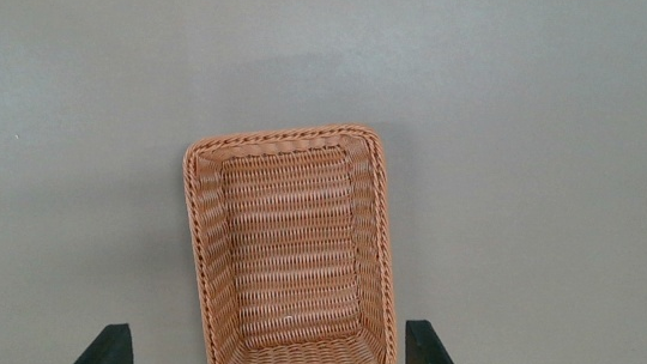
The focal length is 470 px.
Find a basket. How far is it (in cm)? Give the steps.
Pixel: (288, 206)
Edges: (197, 268), (388, 251)
Span in pixels = sqrt((388 - 197)^2 + (268 - 251)^2) = 192 px
Real span: about 24.0 cm
Distance from the camera = focal length * real span / span in pixels = 470 * 24.0 / 192 = 58.8 cm
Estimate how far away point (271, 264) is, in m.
0.64
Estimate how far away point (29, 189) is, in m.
0.63
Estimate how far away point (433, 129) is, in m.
0.62
